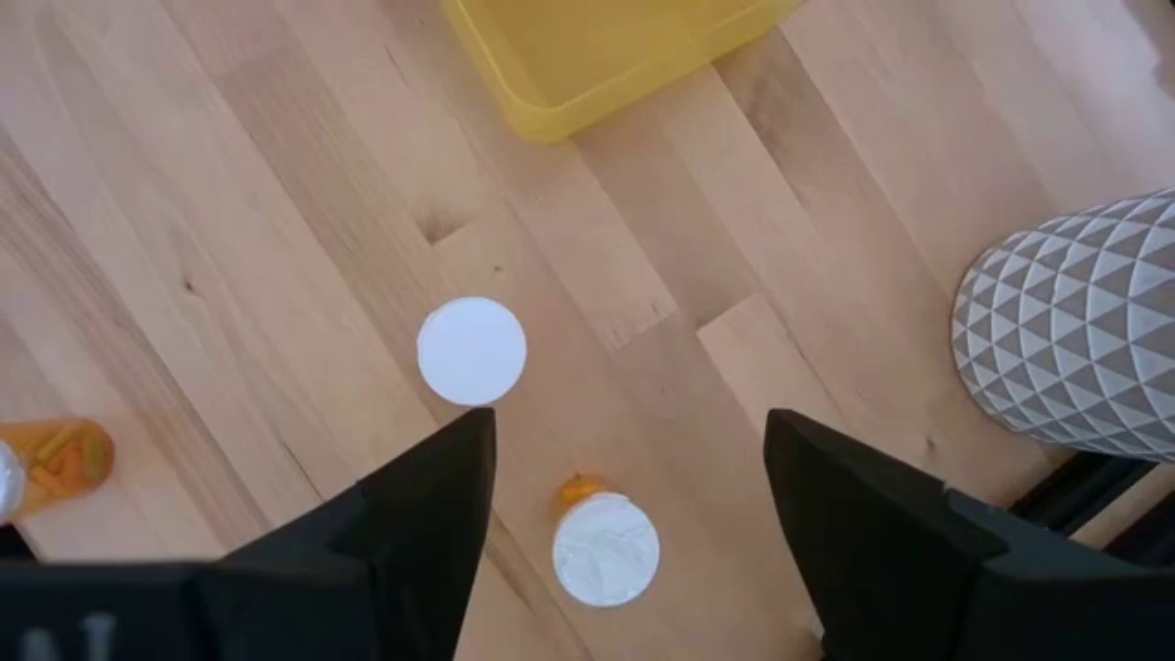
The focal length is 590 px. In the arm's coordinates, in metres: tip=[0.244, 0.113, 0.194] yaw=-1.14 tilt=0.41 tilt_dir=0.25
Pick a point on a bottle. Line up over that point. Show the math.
Bottle: at (55, 450)
Going straight down, the gripper lands at: (576, 386)
Offset right in the picture ≈ -0.224 m
Offset up in the picture ≈ -0.026 m
Picture right, in the arm's axes = (cos(yaw), sin(yaw)) = (cos(-1.14), sin(-1.14)) = (0.418, -0.909)
Picture up, in the arm's axes = (-sin(yaw), cos(yaw)) = (0.909, 0.418)
Move = offset right × picture right + offset up × picture up = -0.224 × (0.418, -0.909) + (-0.026) × (0.909, 0.418) = (-0.117, 0.193) m
New position = tip + move = (0.244, 0.113) + (-0.117, 0.193) = (0.127, 0.306) m
Distance to move = √((-0.117)² + 0.193²) = 0.226 m
Lined up to begin with (within 0.02 m)? 0.226 ≥ 0.02, so no
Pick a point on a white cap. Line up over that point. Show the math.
White cap: at (606, 551)
Going straight down, the gripper lands at: (576, 386)
Offset right in the picture ≈ 0.008 m
Offset up in the picture ≈ -0.066 m
Picture right, in the arm's axes = (cos(yaw), sin(yaw)) = (cos(-1.14), sin(-1.14)) = (0.418, -0.909)
Picture up, in the arm's axes = (-sin(yaw), cos(yaw)) = (0.909, 0.418)
Move = offset right × picture right + offset up × picture up = 0.008 × (0.418, -0.909) + (-0.066) × (0.909, 0.418) = (-0.057, -0.035) m
New position = tip + move = (0.244, 0.113) + (-0.057, -0.035) = (0.187, 0.078) m
Distance to move = √((-0.057)² + (-0.035)²) = 0.067 m
Lined up to begin with (within 0.02 m)? 0.067 ≥ 0.02, so no
